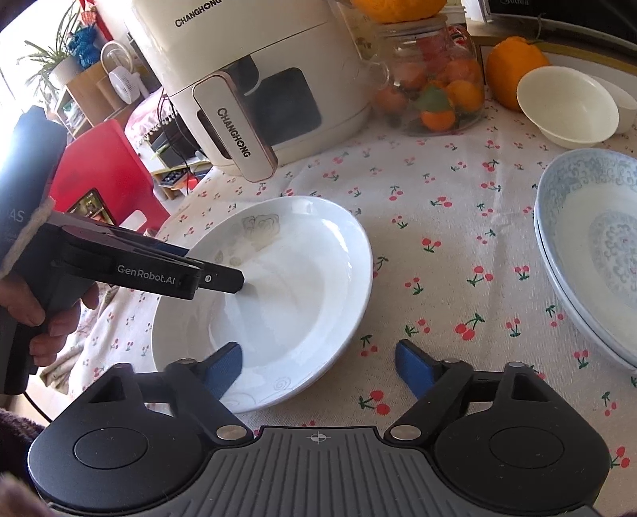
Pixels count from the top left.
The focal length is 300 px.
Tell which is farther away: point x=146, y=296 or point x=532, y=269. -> Point x=146, y=296
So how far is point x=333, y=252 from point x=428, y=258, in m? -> About 0.064 meters
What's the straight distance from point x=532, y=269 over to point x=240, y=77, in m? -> About 0.292 meters
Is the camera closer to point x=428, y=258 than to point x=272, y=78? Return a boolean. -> True
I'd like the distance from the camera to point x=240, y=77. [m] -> About 0.234 meters
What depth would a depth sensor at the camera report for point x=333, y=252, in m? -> About 0.202 meters
